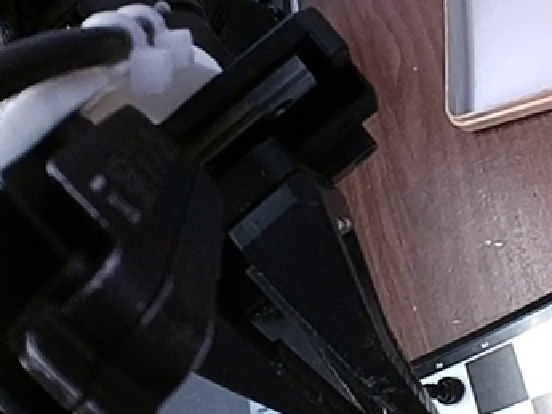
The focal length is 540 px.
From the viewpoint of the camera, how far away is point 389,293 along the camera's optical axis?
1.135 feet

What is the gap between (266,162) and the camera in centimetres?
11.2

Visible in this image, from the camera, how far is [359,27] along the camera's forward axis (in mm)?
442

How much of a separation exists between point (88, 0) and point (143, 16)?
0.212ft

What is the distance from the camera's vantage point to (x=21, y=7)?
12.9 cm

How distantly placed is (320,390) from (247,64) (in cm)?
7.8

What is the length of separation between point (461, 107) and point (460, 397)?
175 mm

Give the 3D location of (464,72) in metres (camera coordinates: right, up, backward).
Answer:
(0.121, 0.087, -0.329)

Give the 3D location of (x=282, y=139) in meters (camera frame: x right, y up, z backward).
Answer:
(0.001, 0.016, -0.126)

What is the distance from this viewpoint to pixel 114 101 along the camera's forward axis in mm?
66

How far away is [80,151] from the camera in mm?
53

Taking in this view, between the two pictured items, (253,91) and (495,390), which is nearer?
(253,91)

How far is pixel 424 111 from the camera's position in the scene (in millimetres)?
356

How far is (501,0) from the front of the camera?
12.56 inches

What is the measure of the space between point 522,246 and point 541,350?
63mm

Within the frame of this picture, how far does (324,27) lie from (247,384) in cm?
8.1

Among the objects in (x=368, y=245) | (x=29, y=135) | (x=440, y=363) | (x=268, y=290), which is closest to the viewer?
(x=29, y=135)

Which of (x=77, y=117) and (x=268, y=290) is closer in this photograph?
(x=77, y=117)

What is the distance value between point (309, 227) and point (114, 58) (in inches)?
2.28

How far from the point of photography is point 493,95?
1.016ft

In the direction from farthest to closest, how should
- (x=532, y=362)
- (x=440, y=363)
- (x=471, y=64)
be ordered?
(x=471, y=64) > (x=440, y=363) > (x=532, y=362)

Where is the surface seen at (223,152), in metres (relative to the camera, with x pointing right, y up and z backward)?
(-0.012, 0.012, -0.118)
